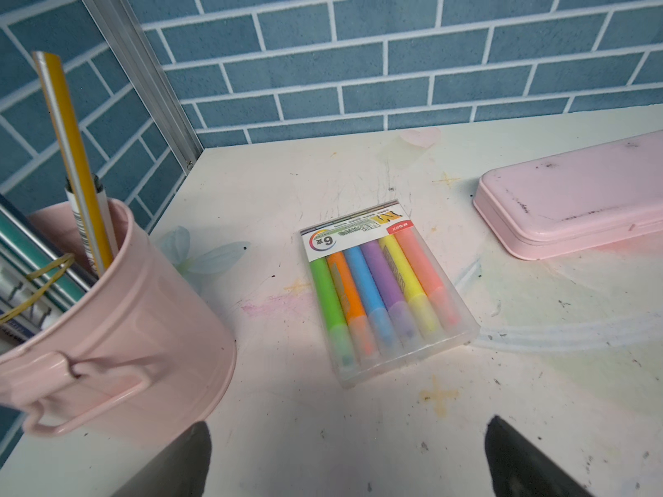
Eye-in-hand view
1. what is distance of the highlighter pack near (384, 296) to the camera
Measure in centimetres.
20.8 cm.
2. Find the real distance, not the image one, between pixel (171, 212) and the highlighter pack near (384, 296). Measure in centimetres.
27.9 cm.
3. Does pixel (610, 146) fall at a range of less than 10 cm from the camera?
No.
